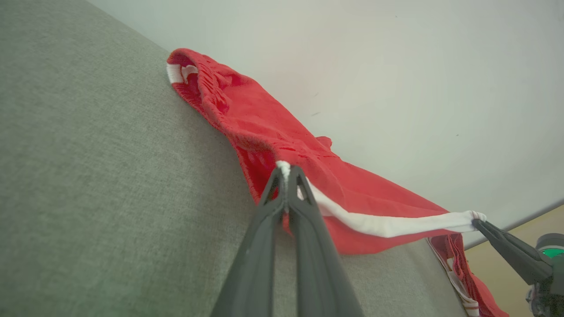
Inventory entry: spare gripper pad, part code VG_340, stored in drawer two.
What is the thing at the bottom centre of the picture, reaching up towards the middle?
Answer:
It is a dark gripper with two long, tapering fingers.
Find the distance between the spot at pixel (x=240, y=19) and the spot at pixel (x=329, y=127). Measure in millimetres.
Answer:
Between the spot at pixel (x=240, y=19) and the spot at pixel (x=329, y=127), the distance is 304 millimetres.
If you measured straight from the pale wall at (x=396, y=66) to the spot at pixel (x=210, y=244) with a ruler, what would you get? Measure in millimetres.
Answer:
A string stretched from the pale wall at (x=396, y=66) to the spot at pixel (x=210, y=244) would measure 510 millimetres.
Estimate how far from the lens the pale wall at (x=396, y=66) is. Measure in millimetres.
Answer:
From where the picture was taken, the pale wall at (x=396, y=66) is about 453 millimetres away.
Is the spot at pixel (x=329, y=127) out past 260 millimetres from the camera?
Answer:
Yes.
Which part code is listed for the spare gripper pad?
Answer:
VG_340
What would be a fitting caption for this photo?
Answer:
Robot grippers take hold of a red and white cloth on a grey surface.
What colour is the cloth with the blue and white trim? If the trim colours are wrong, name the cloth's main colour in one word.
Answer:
Red
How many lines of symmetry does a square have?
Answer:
Four lines
